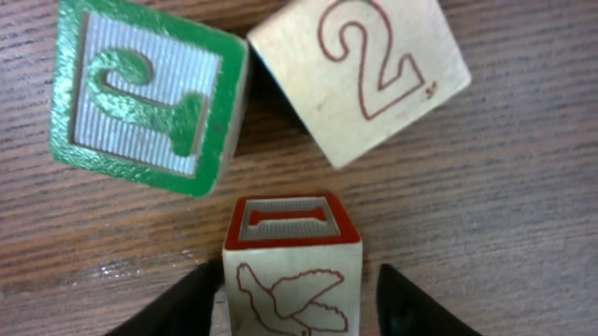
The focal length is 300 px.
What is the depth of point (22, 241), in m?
0.089
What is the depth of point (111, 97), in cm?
5.1
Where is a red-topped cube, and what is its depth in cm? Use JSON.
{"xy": [291, 224], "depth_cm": 7.7}
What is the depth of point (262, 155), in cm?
8.7
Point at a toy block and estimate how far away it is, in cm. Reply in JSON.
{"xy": [308, 279], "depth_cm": 7.0}
